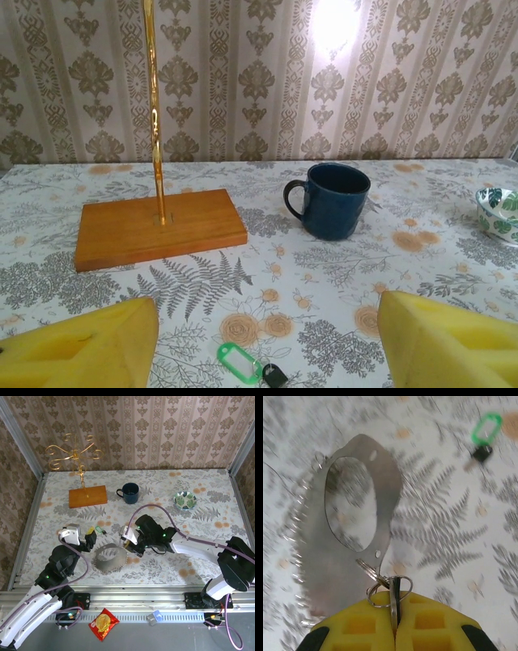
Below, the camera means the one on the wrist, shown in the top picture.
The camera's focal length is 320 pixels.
To land the fingertips on the green tag at (239,361), translate the gripper 1 inch to the left, 8 inches down and 5 inches forward.
I need to move sideways to line up with the dark blue mug at (336,200), and the move is 4 inches to the right.
The remaining forward travel before the fingers are even with the dark blue mug at (336,200) is 12 inches.
